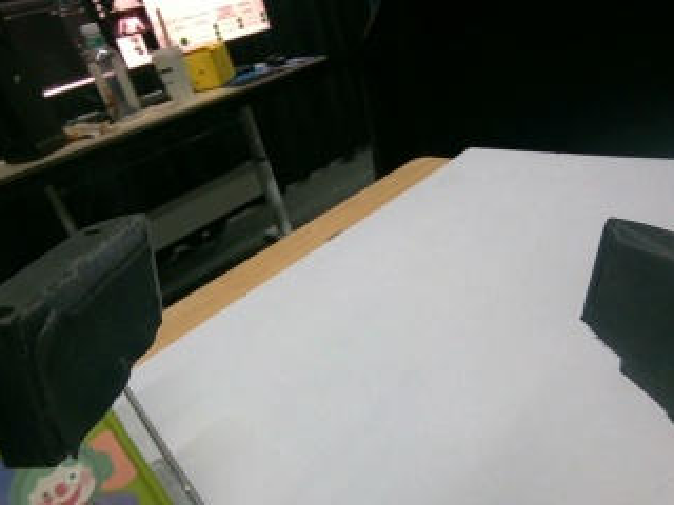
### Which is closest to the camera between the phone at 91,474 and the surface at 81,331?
The surface at 81,331

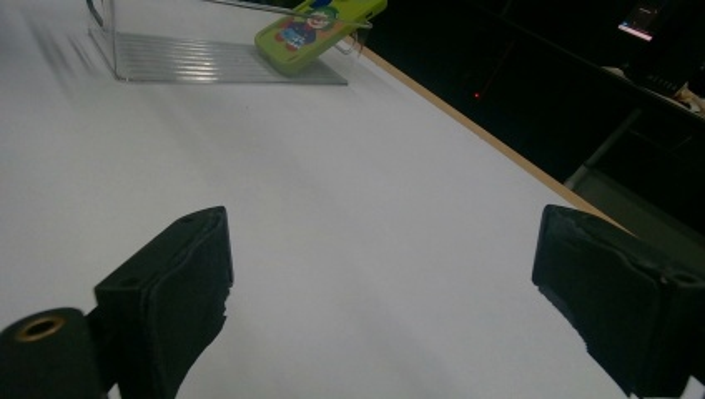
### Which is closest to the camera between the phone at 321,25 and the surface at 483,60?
The phone at 321,25

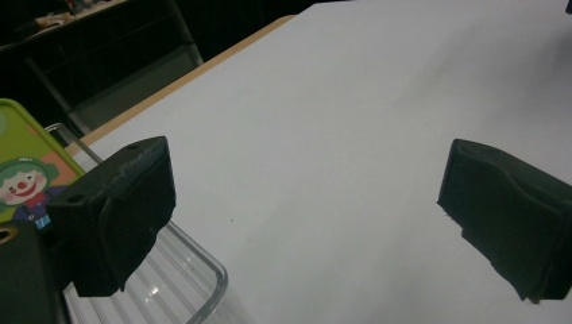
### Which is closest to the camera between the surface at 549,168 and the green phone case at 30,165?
The surface at 549,168

